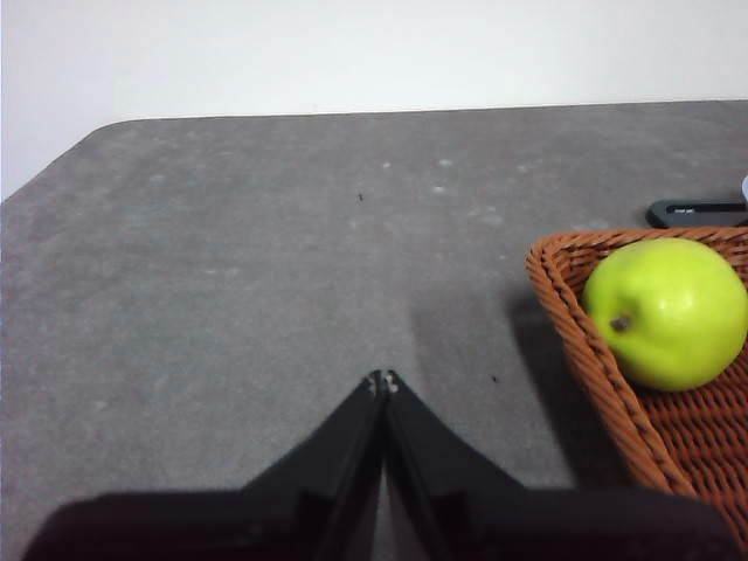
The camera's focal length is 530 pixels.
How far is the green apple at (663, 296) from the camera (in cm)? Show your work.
Physical size ≈ 7.1 cm
Endpoints: (632, 243), (712, 379)
Size in pixels = √((712 − 632)² + (379 − 243)²) = 158 px
Distance = focal length × physical size ÷ size in pixels = 530 × 7.1 ÷ 158 = 23.8 cm
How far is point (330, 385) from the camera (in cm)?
29.4
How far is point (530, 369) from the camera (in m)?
0.302
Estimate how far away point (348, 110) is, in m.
0.738
